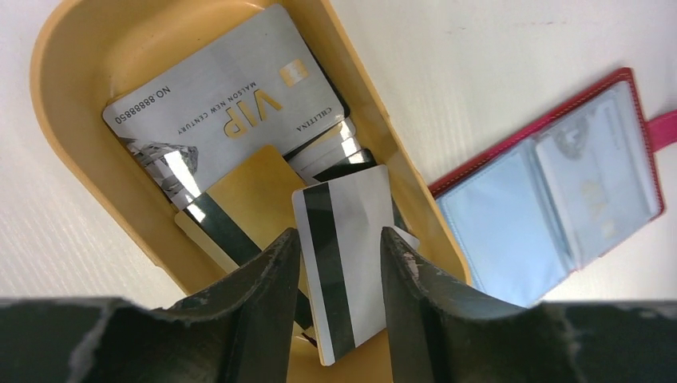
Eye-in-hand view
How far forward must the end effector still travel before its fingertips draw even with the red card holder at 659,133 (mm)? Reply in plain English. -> Along where the gripper points, the separation between its tips and the red card holder at 659,133 is 79 mm.
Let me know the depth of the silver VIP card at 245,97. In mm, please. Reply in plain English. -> Seen from the camera, the silver VIP card at 245,97 lies at a depth of 145 mm.
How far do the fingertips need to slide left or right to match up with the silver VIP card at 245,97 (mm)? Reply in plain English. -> To be in line with the silver VIP card at 245,97, the fingertips should slide 39 mm left.
